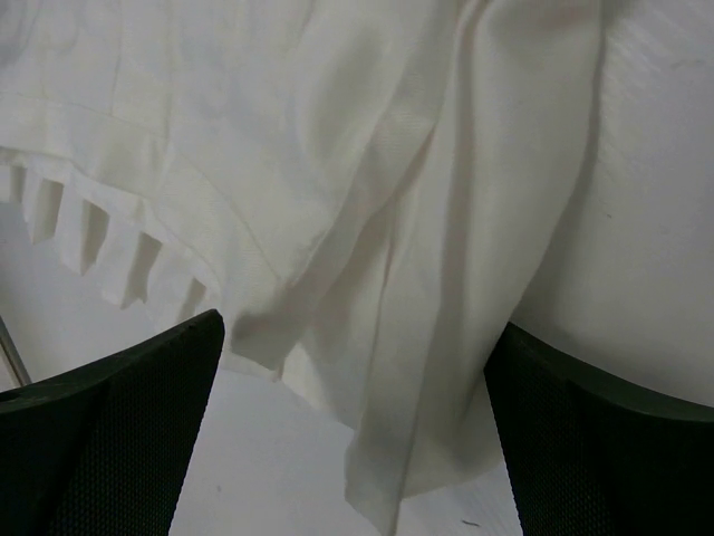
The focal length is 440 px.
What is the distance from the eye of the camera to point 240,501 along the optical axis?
0.815ft

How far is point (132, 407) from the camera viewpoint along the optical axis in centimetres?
9.3

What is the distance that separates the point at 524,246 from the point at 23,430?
11.7 centimetres

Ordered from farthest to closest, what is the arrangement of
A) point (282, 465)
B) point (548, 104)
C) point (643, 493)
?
1. point (282, 465)
2. point (548, 104)
3. point (643, 493)

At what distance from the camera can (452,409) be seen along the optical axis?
5.35 inches

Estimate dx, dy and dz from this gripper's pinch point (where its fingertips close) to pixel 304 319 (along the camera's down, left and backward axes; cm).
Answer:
(0.1, 1.7, -1.1)

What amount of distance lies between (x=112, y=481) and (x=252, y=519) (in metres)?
0.19

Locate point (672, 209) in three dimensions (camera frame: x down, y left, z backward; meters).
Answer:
(-0.015, -0.082, -0.117)

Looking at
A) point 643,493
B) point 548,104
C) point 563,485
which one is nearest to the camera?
point 643,493

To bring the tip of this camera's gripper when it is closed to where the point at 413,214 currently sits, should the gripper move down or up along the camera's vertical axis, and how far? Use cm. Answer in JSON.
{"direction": "up", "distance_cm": 3.5}

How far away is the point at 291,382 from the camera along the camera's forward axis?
0.19 meters

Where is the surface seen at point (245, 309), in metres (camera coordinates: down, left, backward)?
(0.016, 0.043, -0.155)

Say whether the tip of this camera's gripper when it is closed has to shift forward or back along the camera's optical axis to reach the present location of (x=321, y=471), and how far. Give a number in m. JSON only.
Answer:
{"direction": "forward", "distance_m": 0.058}

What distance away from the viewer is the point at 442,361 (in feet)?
0.43

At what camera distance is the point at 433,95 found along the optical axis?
4.98 inches

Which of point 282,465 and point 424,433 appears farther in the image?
point 282,465

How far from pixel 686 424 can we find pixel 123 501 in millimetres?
101

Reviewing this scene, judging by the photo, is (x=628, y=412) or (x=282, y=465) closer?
(x=628, y=412)

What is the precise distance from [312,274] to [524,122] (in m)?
0.08

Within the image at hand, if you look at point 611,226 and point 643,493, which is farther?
point 611,226

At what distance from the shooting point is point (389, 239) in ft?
0.48

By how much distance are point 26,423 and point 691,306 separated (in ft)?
0.49

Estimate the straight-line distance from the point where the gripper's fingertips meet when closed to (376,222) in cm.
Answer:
3.4

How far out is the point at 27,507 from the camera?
0.07 metres

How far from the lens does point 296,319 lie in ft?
0.52

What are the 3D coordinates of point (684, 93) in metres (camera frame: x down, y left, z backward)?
(-0.044, -0.082, -0.111)

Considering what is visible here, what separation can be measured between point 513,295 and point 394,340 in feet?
0.12
